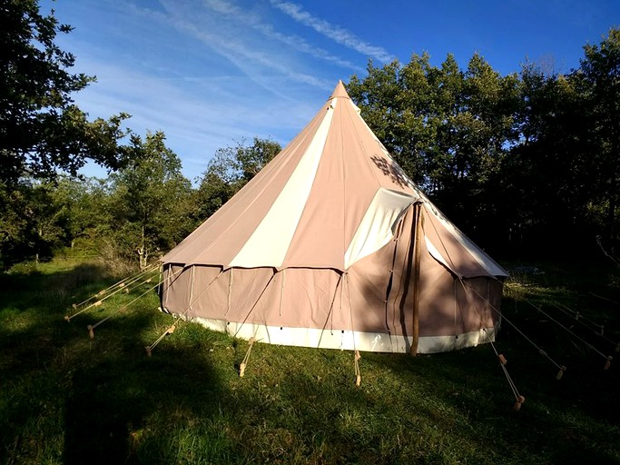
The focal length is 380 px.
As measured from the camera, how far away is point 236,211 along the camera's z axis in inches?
283

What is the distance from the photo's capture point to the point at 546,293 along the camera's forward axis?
10398 mm

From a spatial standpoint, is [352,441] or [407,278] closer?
[352,441]

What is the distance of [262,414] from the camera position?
3648 mm

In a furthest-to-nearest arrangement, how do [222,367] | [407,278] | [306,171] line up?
[306,171] → [407,278] → [222,367]

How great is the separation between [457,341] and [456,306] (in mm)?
564

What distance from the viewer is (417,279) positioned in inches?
213

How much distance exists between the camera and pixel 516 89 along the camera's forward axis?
2219 centimetres

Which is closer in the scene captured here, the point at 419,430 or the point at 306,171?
the point at 419,430

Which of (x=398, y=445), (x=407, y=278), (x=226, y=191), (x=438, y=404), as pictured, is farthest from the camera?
(x=226, y=191)

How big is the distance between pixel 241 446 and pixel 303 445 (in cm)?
50

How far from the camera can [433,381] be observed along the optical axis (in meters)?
4.61

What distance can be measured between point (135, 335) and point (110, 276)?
770cm

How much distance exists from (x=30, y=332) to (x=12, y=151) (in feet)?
12.2

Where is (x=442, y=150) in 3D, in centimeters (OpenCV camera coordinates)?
(824, -511, 2378)

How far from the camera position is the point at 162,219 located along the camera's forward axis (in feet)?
52.6

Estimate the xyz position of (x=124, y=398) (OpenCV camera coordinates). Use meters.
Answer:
(-1.85, 1.65, 3.81)

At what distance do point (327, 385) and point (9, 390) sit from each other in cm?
329

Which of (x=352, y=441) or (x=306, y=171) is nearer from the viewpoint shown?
(x=352, y=441)

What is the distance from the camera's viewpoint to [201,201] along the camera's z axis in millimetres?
21656

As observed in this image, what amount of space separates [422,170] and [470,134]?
3.38 meters

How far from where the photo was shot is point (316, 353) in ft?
17.7

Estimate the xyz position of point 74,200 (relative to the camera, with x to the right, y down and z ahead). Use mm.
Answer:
(-16935, -2321, 27562)
